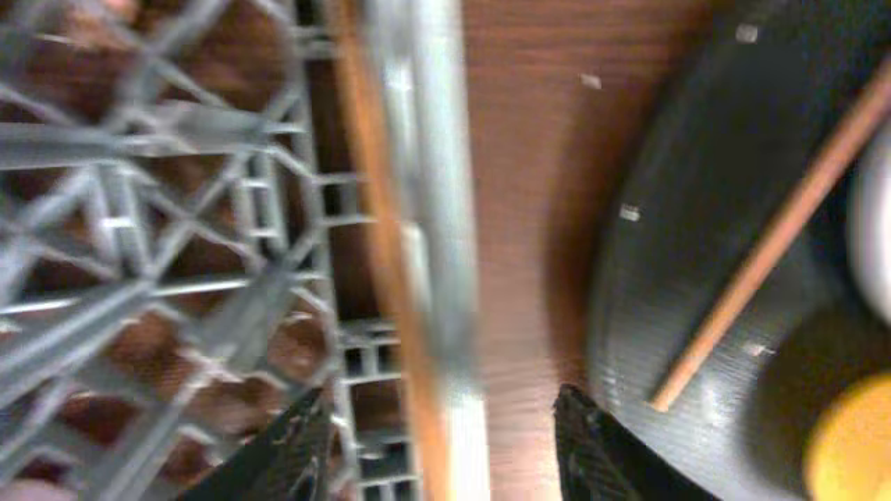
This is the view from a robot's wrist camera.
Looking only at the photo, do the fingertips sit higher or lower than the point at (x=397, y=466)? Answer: In the photo, the fingertips appear higher than the point at (x=397, y=466).
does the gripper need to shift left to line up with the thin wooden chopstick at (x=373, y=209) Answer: Yep
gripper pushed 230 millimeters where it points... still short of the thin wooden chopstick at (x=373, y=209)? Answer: Nope
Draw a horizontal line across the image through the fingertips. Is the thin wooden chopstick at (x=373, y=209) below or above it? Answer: In the image, the thin wooden chopstick at (x=373, y=209) is above the fingertips.
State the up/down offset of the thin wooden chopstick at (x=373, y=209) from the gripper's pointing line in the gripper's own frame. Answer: 9 millimeters up in the tool frame.
